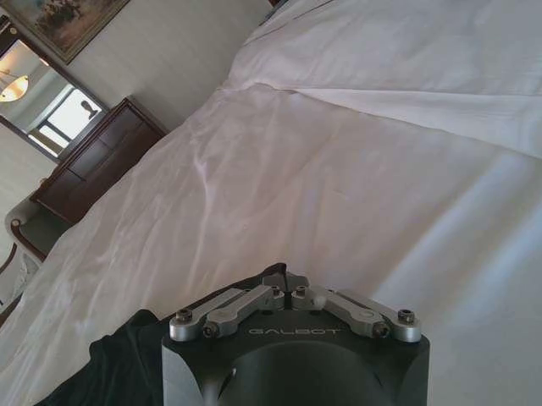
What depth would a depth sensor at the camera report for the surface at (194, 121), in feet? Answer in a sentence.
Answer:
The surface at (194, 121) appears at a camera distance of 4.0 ft.
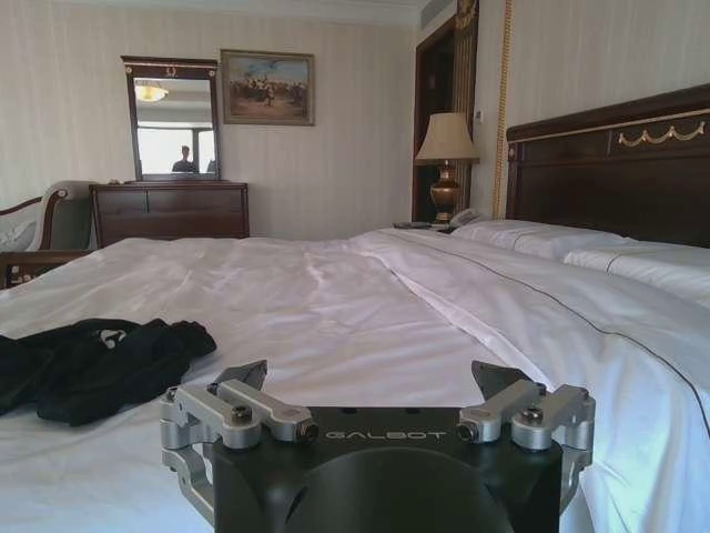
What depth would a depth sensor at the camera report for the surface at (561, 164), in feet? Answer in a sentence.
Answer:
The surface at (561, 164) appears at a camera distance of 6.6 ft.
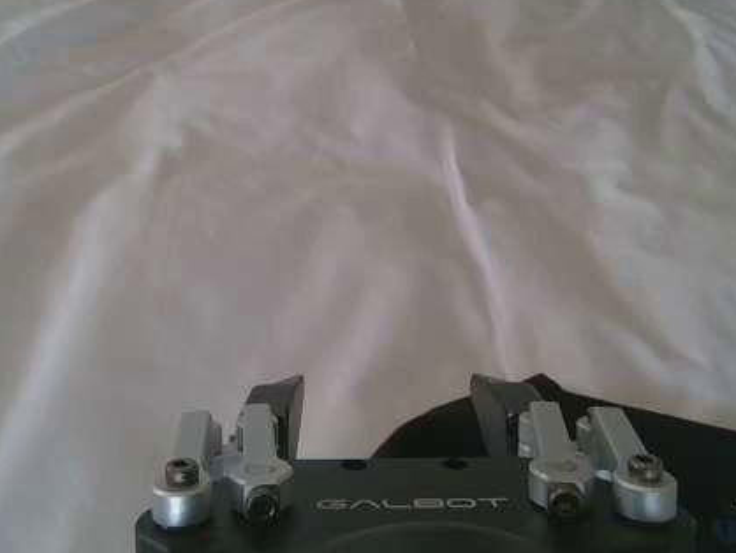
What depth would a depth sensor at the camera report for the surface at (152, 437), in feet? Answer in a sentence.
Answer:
The surface at (152, 437) appears at a camera distance of 0.9 ft.
